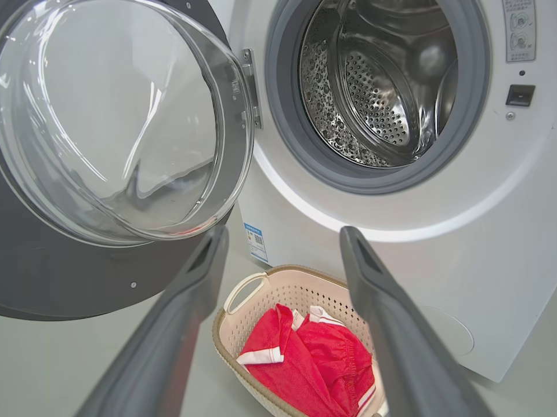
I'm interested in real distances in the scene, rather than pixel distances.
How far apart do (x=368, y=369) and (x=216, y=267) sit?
18.59 inches

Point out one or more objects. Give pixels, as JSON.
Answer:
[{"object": "bare steel drum", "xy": [365, 105]}]

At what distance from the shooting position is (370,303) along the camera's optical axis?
0.265 feet

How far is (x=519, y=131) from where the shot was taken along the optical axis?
0.309 metres

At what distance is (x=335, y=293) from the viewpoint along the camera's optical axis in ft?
1.730

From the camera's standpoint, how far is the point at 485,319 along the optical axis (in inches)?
16.00

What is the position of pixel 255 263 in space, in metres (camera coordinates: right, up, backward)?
(-0.069, -0.161, -0.808)

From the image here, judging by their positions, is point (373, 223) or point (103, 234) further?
point (373, 223)

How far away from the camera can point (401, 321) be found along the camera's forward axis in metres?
0.069

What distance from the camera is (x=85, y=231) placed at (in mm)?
294

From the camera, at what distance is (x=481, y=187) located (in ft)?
1.158

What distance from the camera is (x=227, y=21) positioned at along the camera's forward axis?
0.461 metres

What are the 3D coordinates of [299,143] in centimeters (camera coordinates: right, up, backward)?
(3.5, 11.3, -51.1)

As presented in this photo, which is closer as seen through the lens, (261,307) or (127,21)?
(127,21)

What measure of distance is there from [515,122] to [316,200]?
0.991ft

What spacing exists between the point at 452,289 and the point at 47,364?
816 mm

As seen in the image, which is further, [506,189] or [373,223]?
[373,223]

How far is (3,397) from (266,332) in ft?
1.841
